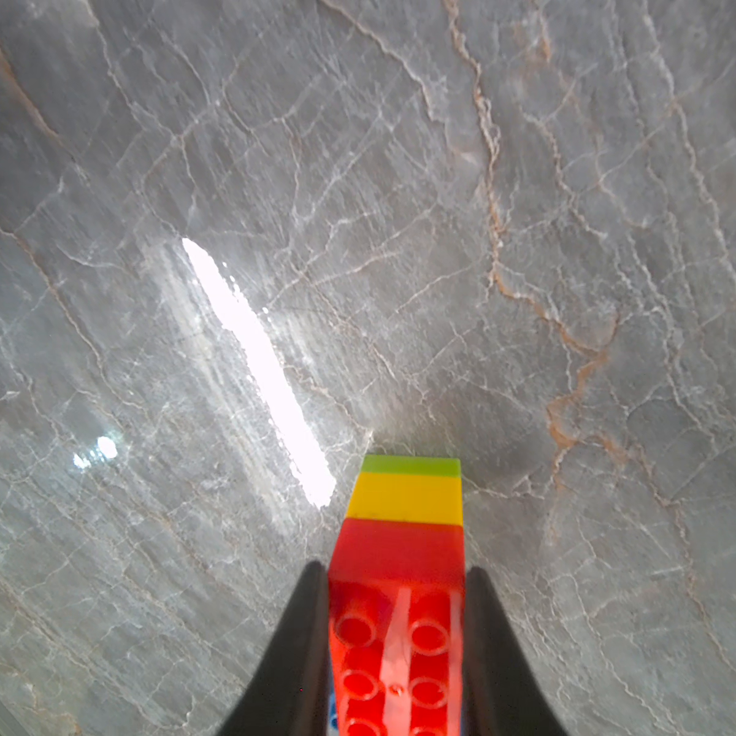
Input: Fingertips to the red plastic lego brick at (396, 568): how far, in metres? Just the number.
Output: 0.006
